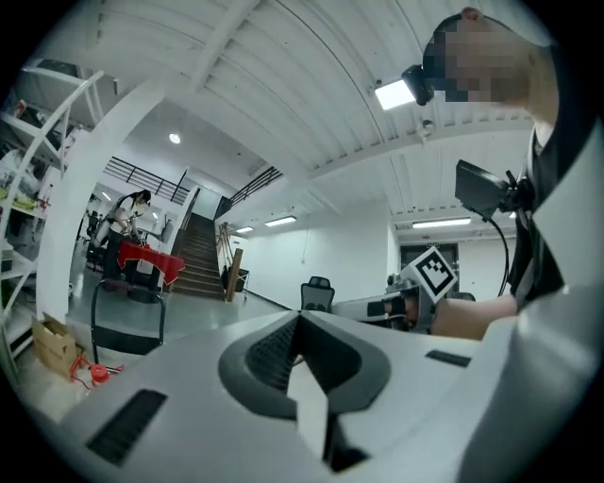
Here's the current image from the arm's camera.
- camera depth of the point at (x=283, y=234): 4.22 m
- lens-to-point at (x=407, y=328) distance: 0.16 m
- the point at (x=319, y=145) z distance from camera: 1.71 m
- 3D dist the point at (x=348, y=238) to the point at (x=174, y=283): 3.74 m
